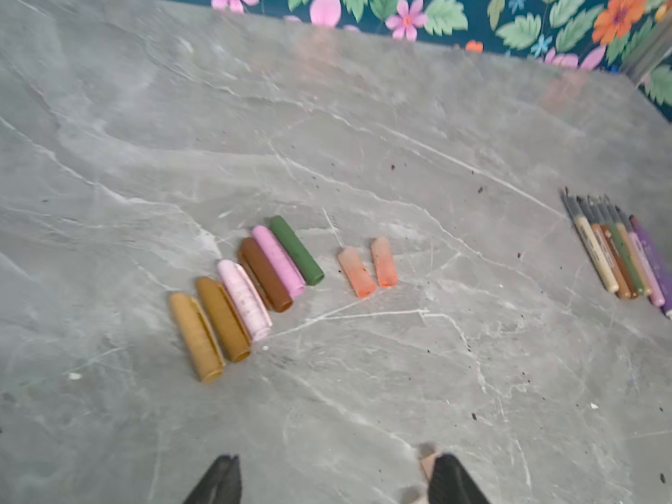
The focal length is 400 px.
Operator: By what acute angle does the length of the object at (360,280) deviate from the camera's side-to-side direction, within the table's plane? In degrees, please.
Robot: 63
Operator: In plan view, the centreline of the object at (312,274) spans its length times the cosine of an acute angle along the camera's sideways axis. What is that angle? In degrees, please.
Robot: 53
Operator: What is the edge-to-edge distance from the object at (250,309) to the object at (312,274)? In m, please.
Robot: 0.035
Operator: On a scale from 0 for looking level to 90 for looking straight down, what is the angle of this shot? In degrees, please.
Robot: 52
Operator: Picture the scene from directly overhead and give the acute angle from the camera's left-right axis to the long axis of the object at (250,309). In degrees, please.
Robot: 58
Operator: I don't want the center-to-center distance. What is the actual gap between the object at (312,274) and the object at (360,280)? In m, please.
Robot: 0.026
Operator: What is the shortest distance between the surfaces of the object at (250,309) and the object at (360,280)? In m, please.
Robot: 0.070
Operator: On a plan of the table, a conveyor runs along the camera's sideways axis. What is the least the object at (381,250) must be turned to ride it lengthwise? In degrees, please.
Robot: 79
